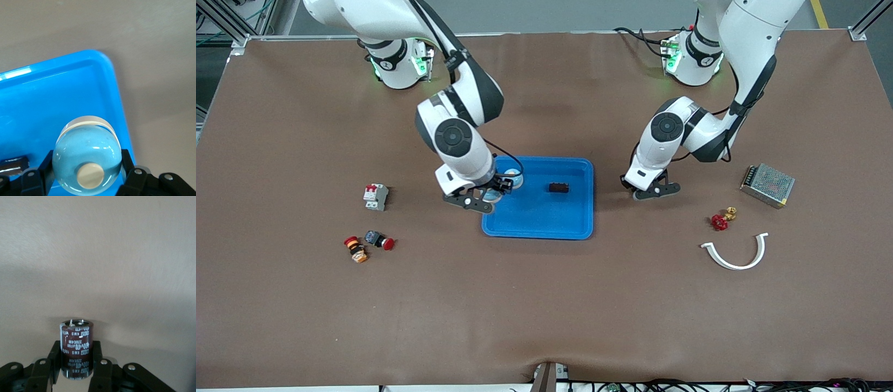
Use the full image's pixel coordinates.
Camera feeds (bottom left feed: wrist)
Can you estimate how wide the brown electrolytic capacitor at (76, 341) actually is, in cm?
My estimate is 2.8 centimeters.
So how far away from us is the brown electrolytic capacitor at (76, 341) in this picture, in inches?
About 5.0 inches.
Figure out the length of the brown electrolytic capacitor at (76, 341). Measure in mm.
It's about 50 millimeters long.
